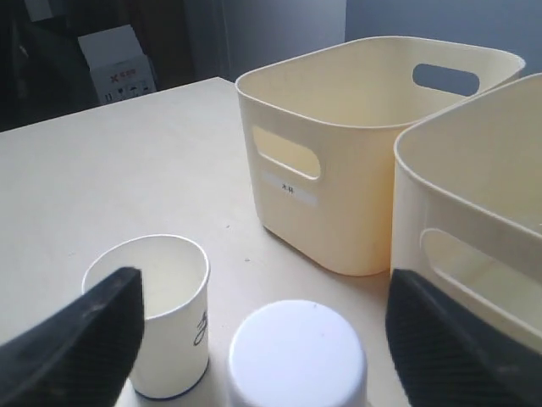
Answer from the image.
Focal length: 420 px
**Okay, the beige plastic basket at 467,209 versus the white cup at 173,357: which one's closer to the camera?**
beige plastic basket

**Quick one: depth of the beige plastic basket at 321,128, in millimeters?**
284

